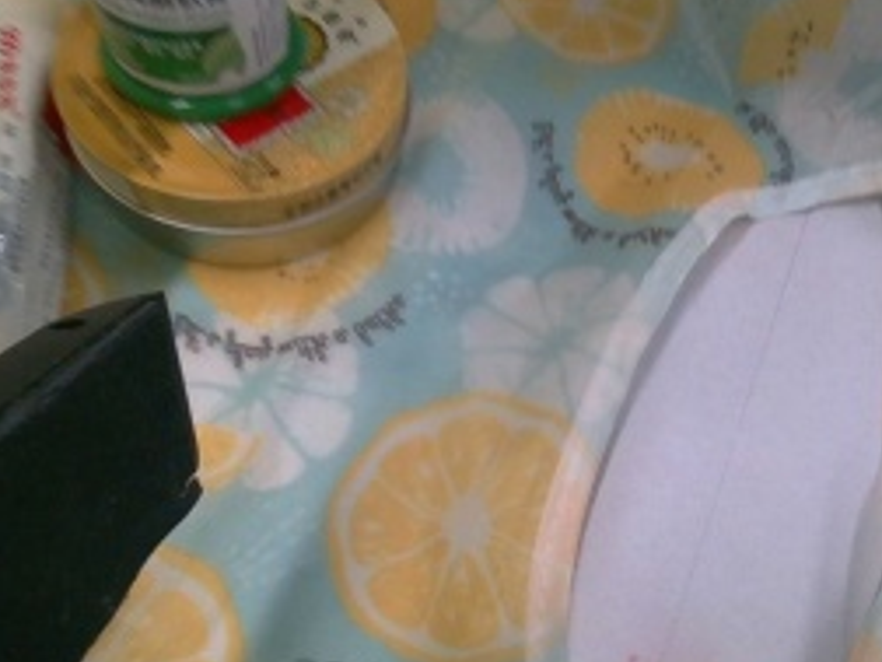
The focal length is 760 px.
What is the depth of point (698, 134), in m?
0.194
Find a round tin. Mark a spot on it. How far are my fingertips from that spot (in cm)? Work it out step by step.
Where the fingertips would meet: at (544, 362), depth ≈ 10.8 cm
Round tin: at (246, 190), depth ≈ 14.3 cm
Ahead = object depth − fingertip depth = 14.3 − 10.8 = 3.5 cm
Right of the fingertips ≈ -5.5 cm
Down from the fingertips ≈ -3.4 cm
Total distance = √(ahead² + right² + down²) = √(3.5² + (-5.5)² + (-3.4)²) = 7.4 cm
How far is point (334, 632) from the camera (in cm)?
13.5
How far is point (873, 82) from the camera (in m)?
0.184
